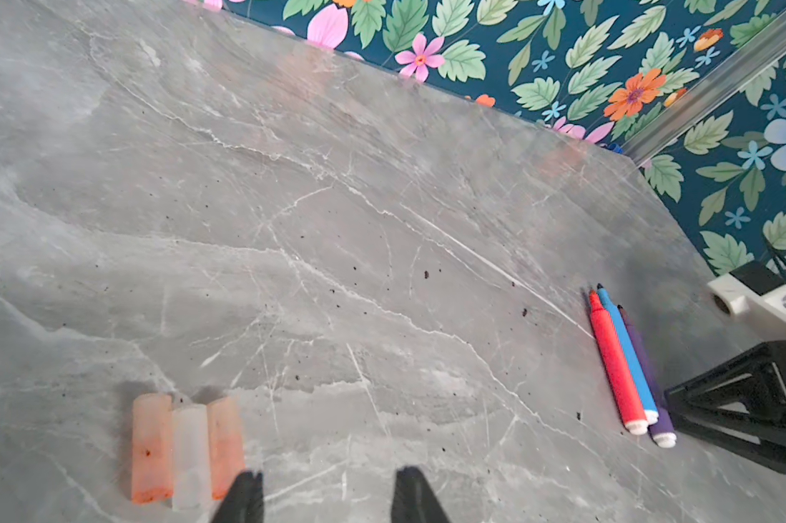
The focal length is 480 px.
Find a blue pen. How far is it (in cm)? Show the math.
Position in the image: (634, 362)
Endpoints: (602, 284), (655, 422)
Size in pixels = sqrt((655 - 602)^2 + (422 - 284)^2) = 148 px
Physical size ≈ 12.0 cm
Depth = focal length * physical size / size in pixels = 480 * 12.0 / 148 = 38.9 cm
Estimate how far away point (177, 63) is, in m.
0.345
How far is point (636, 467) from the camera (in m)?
0.346
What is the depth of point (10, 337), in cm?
19.7
